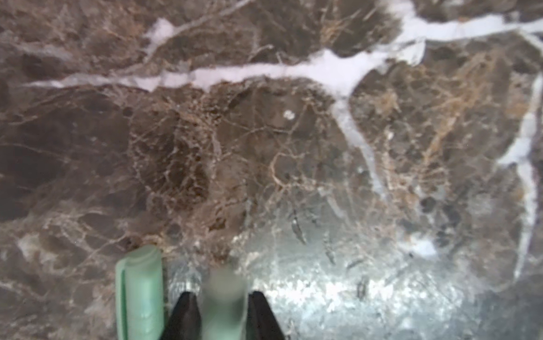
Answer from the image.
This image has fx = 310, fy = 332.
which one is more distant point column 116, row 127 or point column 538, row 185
point column 538, row 185
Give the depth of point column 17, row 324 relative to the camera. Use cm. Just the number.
11.7
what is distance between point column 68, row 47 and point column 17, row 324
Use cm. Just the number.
10.3
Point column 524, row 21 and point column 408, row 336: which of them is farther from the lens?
point column 408, row 336
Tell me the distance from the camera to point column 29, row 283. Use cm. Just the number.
11.2
